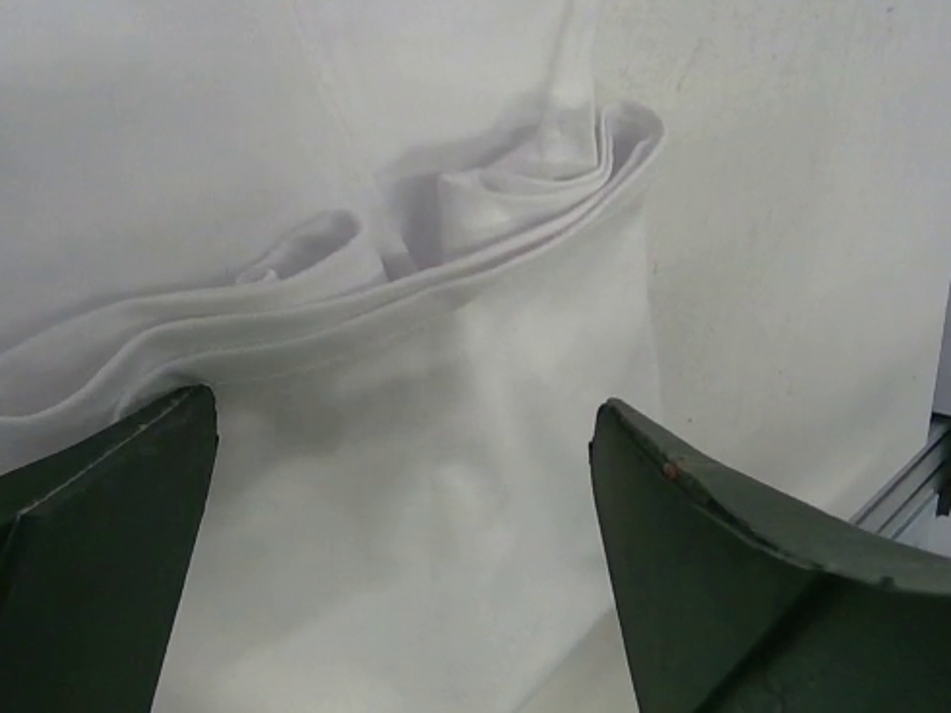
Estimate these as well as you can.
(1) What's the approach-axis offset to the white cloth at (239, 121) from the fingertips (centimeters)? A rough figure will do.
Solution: 6 centimeters
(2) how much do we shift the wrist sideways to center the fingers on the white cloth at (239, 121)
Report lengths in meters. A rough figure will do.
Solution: Left 0.04 meters
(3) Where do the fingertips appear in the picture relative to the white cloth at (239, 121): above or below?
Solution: Below
